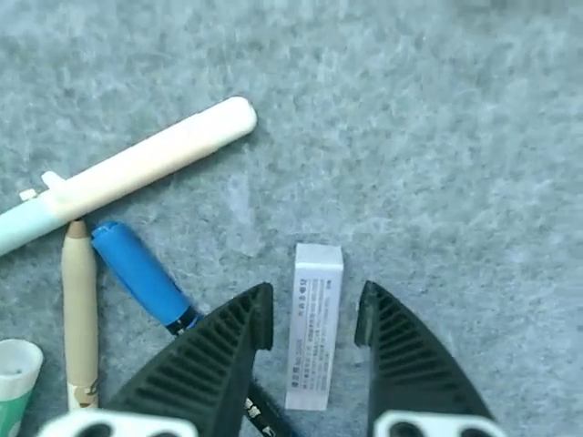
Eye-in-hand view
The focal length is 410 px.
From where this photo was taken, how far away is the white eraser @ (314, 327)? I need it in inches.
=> 5.3
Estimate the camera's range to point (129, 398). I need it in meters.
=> 0.080
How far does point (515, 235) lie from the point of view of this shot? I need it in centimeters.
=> 13.7
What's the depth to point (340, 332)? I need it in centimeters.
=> 15.4
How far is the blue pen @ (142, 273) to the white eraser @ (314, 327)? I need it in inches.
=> 2.4
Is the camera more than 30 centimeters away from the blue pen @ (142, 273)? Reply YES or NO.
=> NO
